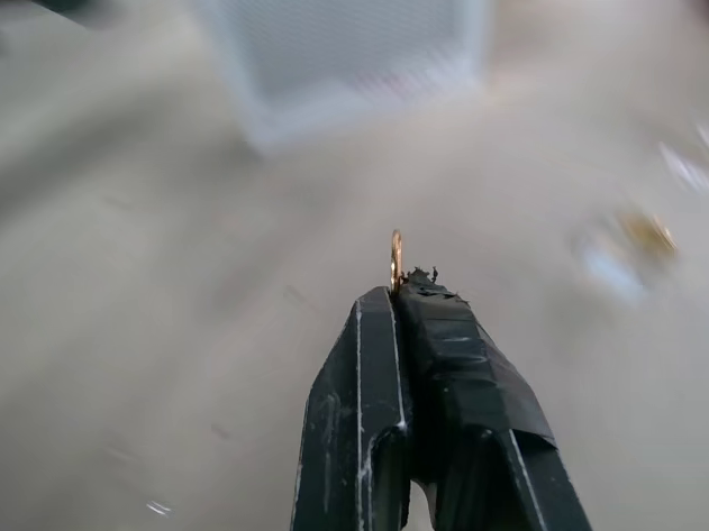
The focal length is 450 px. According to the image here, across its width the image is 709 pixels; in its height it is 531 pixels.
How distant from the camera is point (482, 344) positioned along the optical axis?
2.68 inches

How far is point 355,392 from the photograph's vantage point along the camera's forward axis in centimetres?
6.2

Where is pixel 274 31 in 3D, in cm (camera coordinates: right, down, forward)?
(-4.4, -12.9, 24.2)

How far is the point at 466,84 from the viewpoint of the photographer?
0.991 feet

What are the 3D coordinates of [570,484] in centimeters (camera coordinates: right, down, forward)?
(2.8, 2.9, 5.7)

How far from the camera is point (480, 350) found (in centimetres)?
6.7

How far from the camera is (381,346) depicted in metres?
0.069

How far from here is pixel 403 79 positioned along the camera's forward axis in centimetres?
29.1

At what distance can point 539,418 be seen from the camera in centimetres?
6.1

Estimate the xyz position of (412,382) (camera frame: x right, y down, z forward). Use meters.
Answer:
(0.009, 0.018, 0.067)

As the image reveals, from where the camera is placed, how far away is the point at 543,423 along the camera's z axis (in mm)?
61

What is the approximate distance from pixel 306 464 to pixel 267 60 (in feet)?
0.813

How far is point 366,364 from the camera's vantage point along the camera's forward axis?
0.216 ft
